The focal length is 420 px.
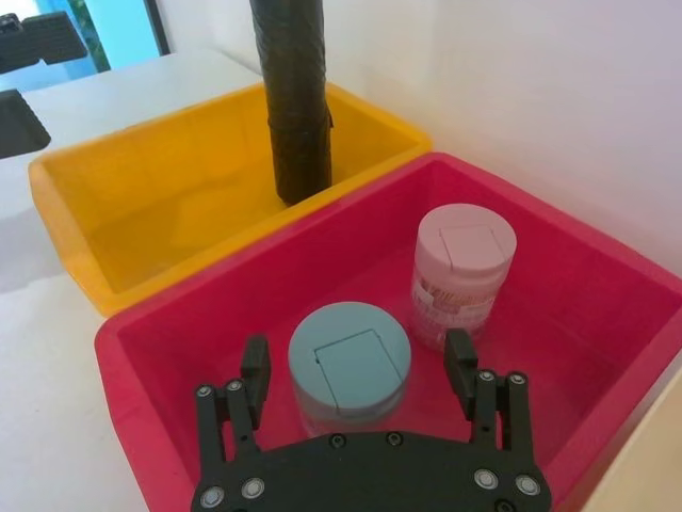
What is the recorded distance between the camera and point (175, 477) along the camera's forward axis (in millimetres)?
148

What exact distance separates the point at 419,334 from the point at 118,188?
0.260 meters

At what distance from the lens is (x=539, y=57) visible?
268 millimetres

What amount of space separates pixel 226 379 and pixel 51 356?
11.8cm

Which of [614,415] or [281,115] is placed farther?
[281,115]

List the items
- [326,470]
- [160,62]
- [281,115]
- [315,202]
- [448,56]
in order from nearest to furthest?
[326,470] < [315,202] < [281,115] < [448,56] < [160,62]

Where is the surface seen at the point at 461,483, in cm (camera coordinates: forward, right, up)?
(9.8, 2.8, -5.4)

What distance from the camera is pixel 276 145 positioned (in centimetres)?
31.0

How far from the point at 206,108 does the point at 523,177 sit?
25.8 centimetres

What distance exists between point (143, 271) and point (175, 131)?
4.55 inches

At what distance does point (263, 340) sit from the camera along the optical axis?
0.164m

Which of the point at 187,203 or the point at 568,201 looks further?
the point at 187,203

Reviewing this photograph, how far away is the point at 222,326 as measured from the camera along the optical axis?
0.236 meters

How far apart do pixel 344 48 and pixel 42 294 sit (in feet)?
1.099

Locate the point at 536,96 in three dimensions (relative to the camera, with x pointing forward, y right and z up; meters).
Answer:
(0.282, 0.131, 0.108)

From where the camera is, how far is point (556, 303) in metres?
0.254

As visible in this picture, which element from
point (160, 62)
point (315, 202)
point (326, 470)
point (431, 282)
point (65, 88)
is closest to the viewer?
point (326, 470)

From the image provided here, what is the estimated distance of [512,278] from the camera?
10.76 inches

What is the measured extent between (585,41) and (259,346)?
0.251 meters

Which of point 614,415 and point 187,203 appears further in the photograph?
point 187,203

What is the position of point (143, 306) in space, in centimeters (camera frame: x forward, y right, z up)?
(20.1, -9.6, -2.4)

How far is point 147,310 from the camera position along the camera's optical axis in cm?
20.0

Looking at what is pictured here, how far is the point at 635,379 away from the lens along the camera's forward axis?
16.8 cm
